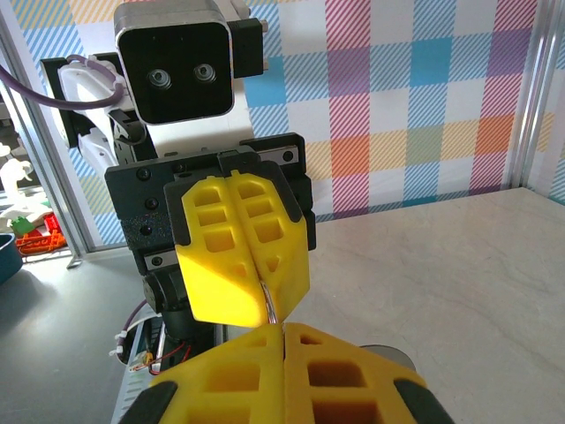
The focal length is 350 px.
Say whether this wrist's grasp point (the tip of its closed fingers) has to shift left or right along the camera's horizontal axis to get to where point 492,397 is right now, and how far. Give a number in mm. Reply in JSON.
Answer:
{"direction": "right", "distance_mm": 226}

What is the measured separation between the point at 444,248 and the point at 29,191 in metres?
1.163

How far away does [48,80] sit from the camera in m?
0.408

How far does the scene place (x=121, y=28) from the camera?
0.123m

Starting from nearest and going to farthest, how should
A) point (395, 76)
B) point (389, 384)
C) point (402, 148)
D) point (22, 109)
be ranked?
point (389, 384)
point (22, 109)
point (395, 76)
point (402, 148)

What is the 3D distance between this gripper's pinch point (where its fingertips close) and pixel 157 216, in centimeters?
10.3

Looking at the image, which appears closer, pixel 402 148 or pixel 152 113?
pixel 152 113

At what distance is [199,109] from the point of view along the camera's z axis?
154 mm

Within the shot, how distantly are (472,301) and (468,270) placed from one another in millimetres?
75

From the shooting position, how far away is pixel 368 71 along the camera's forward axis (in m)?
0.689

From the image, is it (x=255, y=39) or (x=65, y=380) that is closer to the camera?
(x=255, y=39)

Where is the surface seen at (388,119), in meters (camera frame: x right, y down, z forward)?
(0.237, -0.200, 0.741)

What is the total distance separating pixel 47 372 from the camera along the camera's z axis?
1.502 feet

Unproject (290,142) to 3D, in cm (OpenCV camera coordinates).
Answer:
(0.7, -3.9, 19.2)

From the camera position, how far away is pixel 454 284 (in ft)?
1.740

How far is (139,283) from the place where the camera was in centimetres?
62.0

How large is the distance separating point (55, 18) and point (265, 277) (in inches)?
26.78

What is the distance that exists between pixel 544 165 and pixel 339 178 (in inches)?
18.39

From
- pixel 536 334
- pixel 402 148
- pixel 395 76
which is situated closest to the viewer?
pixel 536 334

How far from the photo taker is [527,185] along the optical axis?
2.737ft

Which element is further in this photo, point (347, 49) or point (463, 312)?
point (347, 49)

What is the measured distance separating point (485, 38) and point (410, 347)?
0.642m

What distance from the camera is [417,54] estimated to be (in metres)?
0.691

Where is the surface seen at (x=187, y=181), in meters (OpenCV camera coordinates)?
(-0.039, -0.014, 0.151)

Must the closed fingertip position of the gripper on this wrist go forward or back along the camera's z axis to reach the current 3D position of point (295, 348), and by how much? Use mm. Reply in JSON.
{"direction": "back", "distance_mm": 17}

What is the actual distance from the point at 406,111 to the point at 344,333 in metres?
0.502

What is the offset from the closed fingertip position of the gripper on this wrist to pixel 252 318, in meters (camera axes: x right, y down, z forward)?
(-0.010, -0.001, 0.020)
